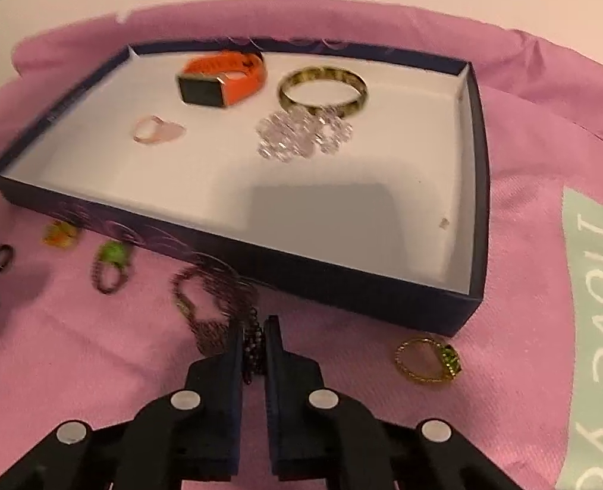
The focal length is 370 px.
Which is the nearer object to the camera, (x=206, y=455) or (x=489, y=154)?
(x=206, y=455)

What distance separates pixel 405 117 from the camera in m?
0.221

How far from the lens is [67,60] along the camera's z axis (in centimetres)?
38.5

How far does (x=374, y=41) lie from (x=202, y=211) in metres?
0.223

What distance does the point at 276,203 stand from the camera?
18.2cm

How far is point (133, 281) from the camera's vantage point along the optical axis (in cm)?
15.9

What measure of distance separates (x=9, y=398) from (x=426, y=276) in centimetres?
20.2

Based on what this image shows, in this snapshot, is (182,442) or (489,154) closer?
(182,442)

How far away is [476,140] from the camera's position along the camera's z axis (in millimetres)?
174

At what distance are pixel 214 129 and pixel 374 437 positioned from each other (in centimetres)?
20.6

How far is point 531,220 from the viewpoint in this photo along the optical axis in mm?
169

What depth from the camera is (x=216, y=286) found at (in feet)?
0.510

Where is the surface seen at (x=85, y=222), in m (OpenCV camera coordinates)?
(-0.114, -0.012, 0.170)

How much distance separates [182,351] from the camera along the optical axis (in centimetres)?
13.8

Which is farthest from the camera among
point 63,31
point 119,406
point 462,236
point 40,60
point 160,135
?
point 40,60

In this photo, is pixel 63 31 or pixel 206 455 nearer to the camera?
pixel 206 455

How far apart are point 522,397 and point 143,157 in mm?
243

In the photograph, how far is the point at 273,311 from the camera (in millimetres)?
148

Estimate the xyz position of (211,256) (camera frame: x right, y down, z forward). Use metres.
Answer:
(-0.037, 0.005, 0.147)

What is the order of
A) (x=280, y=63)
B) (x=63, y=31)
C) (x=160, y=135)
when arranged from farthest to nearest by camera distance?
1. (x=63, y=31)
2. (x=280, y=63)
3. (x=160, y=135)

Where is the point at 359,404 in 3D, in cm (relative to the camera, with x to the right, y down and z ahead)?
(1.5, 3.7, 8.0)

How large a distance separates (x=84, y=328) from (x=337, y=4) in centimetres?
31.7

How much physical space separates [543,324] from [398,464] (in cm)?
10.9
